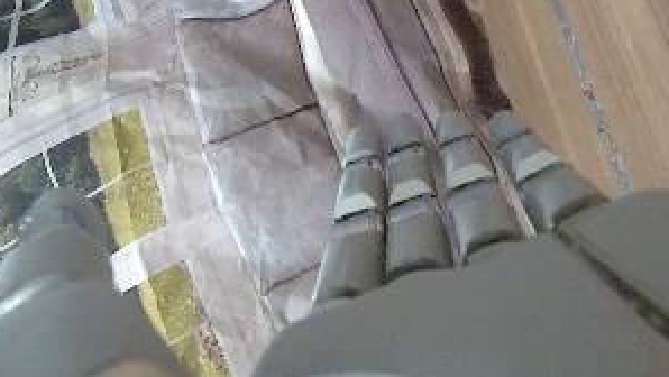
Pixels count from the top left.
What's the camera depth reading for the surface at (313,41)? Report lengths in centimetres.
Answer:
63.6 cm from the camera.
How much farther from the viewer is the surface at (23,70) than the surface at (495,43)? Report lengths in centimetres.
Answer:
14.7 cm behind.
Depth estimate for the surface at (560,50), please. Report lengths in centimetres.
Answer:
Its depth is about 35.0 cm.
What's the distance to the surface at (582,93) from the camera position? Report lengths in centimetres.
Answer:
Close to 33.3 cm.
